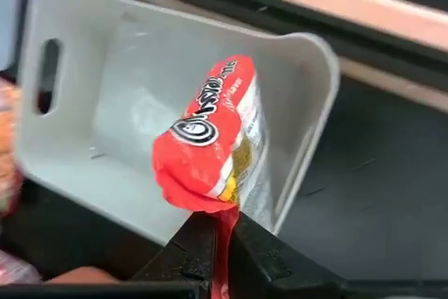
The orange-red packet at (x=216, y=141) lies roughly 3.3cm from the fingertips.
